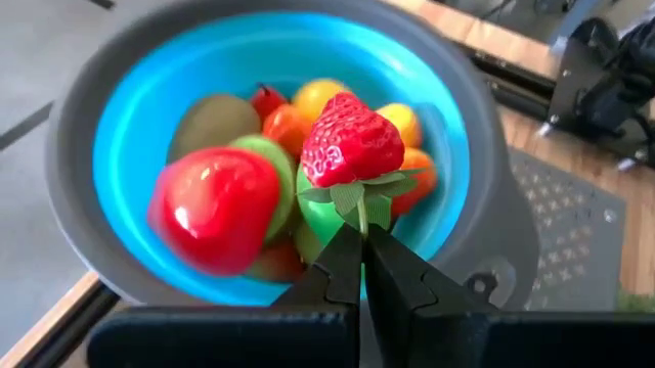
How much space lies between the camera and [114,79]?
16.5cm

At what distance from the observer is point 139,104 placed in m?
0.176

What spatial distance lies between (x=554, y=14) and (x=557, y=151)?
2.239m

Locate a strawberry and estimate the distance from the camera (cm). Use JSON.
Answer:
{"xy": [350, 140], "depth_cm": 9.6}

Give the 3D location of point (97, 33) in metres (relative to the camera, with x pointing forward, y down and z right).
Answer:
(1.766, -0.829, -1.248)

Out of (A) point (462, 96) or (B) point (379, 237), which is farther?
(A) point (462, 96)

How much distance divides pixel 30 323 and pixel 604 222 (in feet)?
4.765

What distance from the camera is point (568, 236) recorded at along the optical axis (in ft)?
0.716

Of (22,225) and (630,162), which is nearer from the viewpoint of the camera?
(630,162)

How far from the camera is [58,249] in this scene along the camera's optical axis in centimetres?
116.2

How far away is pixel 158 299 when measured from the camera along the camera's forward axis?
0.348 ft

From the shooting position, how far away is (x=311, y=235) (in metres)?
0.148

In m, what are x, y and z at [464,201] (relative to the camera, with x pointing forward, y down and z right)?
(0.143, 0.006, 0.058)

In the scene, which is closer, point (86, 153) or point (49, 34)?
point (86, 153)

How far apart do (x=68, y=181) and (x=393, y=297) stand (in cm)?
13.1

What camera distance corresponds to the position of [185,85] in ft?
0.648

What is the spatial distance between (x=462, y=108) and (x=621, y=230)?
0.516 feet

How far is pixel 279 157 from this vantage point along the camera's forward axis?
5.95 inches
